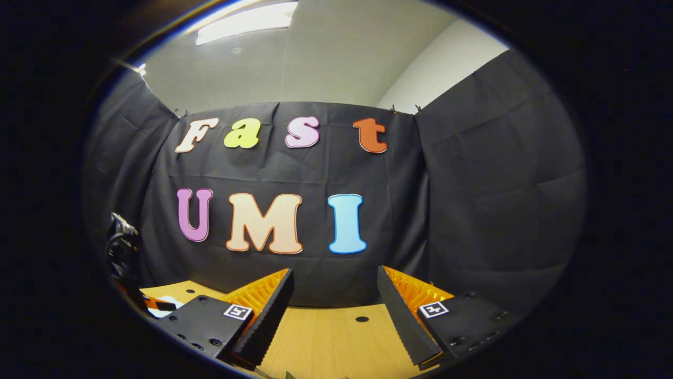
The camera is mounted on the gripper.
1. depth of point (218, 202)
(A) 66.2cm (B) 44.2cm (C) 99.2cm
(A) 66.2cm
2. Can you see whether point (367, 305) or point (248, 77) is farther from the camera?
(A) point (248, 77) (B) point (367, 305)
(A) point (248, 77)
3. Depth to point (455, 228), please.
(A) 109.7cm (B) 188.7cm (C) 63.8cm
(C) 63.8cm
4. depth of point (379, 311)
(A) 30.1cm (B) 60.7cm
(B) 60.7cm
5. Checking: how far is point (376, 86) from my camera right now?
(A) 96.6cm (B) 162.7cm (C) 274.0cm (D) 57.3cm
(B) 162.7cm
